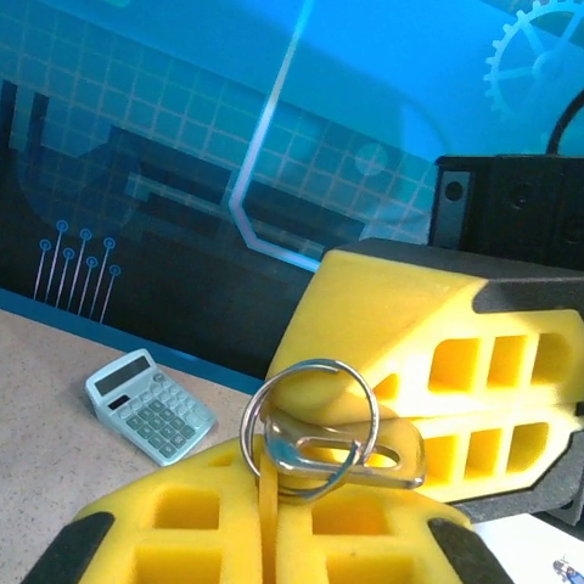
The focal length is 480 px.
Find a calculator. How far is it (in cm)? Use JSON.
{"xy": [138, 402], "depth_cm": 58.0}
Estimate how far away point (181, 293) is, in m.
0.729
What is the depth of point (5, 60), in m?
0.610
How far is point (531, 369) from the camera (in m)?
0.087
